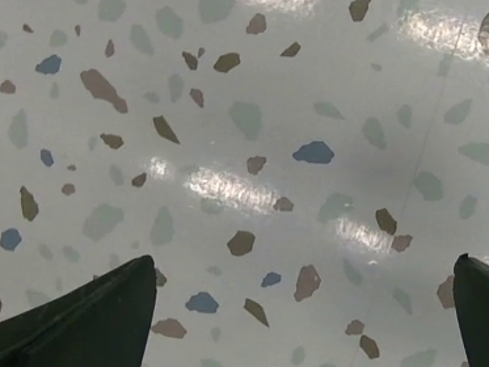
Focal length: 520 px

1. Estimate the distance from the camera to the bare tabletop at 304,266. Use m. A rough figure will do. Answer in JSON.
{"estimate_m": 0.26}
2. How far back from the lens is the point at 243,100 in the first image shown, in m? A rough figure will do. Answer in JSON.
{"estimate_m": 0.26}
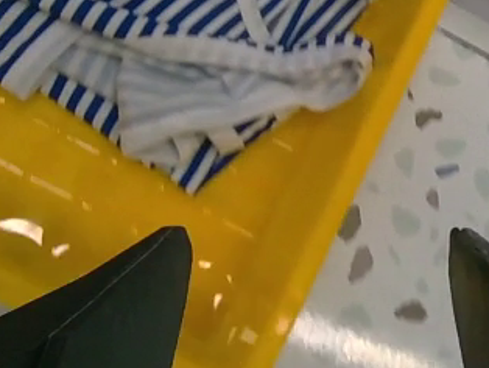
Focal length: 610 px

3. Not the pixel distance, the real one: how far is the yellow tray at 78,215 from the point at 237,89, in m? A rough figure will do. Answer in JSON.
{"estimate_m": 0.10}
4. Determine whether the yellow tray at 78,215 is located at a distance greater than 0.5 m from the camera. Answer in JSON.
{"estimate": false}
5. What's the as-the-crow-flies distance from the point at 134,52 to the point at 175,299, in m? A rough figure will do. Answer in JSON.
{"estimate_m": 0.19}
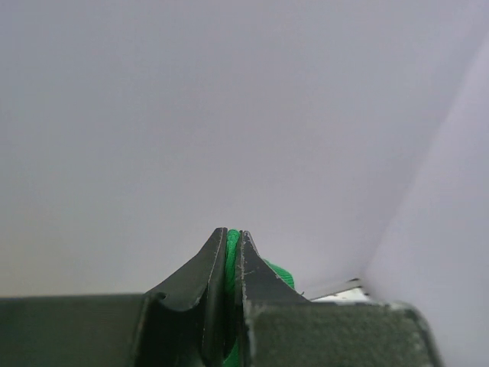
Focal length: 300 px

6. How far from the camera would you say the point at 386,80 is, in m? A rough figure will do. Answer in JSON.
{"estimate_m": 0.56}
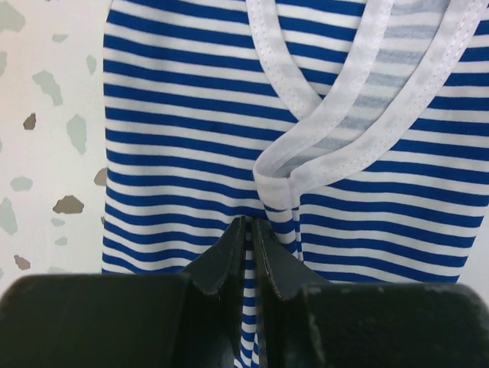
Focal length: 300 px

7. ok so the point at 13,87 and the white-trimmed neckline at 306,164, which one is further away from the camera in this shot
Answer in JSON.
{"estimate": "point at 13,87"}
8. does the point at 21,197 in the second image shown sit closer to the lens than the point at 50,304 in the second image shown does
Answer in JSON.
{"estimate": false}
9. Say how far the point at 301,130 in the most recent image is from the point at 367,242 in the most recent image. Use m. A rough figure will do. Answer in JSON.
{"estimate_m": 0.06}
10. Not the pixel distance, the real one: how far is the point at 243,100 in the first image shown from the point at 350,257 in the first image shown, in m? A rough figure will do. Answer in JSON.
{"estimate_m": 0.09}
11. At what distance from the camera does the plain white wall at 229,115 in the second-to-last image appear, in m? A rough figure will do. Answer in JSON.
{"estimate_m": 0.46}
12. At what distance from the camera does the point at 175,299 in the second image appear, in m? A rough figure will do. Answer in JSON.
{"estimate_m": 0.14}
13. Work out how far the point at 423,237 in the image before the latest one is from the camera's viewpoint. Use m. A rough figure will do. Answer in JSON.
{"estimate_m": 0.77}
